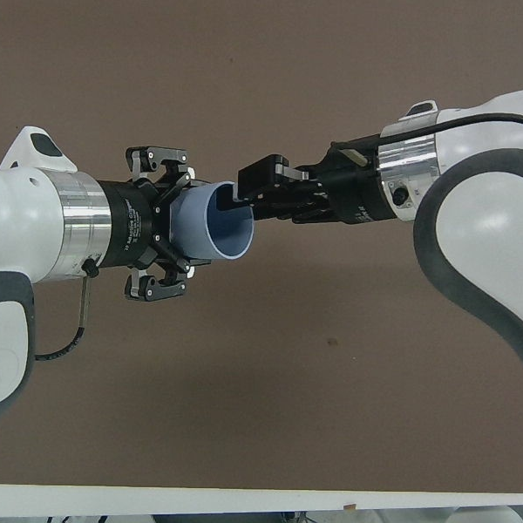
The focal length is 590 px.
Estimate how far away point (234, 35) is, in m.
0.88
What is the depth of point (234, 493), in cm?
81.4
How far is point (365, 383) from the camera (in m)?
0.83
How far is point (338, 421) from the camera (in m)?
0.83
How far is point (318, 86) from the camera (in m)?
0.87
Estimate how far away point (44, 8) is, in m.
0.88
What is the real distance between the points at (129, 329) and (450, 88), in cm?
58.3
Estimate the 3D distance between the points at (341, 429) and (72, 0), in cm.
72.9
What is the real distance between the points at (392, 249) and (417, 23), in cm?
33.7
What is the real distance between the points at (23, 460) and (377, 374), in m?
0.51
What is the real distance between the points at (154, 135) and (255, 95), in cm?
15.9
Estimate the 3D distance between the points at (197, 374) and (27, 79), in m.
0.49
